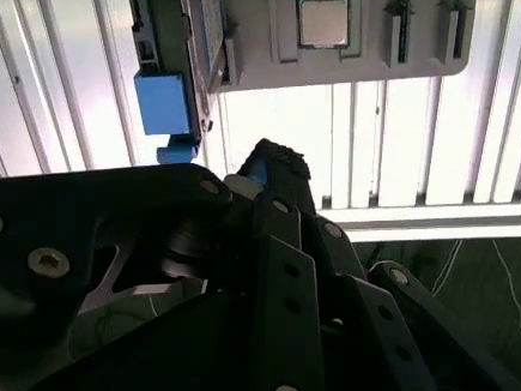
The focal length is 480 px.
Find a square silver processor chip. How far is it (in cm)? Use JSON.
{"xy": [323, 14], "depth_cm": 31.6}
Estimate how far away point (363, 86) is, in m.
0.36
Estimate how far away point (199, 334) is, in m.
0.08
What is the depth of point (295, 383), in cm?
6.8
